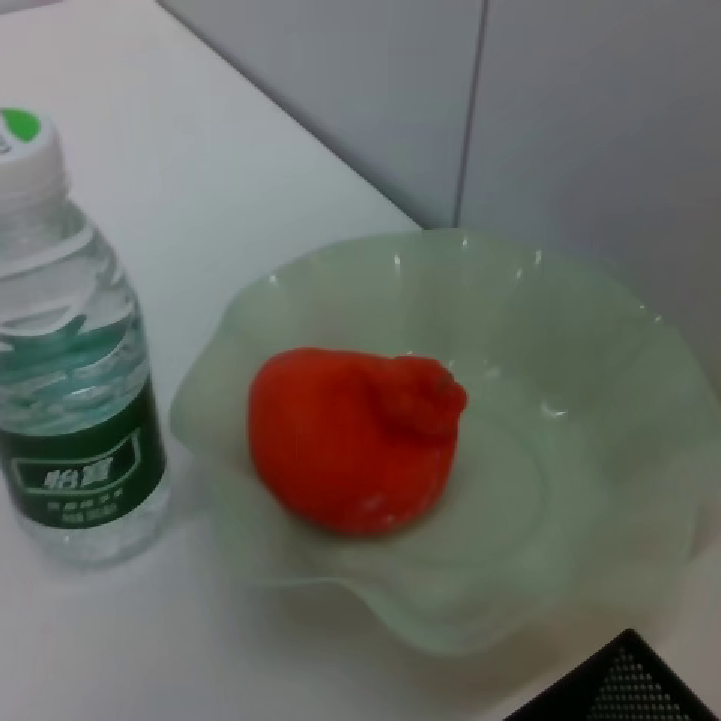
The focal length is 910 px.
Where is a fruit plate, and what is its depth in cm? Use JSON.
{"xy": [628, 452], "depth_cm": 39.3}
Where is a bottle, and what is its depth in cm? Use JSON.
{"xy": [50, 332], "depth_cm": 28.1}
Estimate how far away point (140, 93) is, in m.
0.622
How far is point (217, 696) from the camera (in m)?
0.326
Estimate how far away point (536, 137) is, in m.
0.433
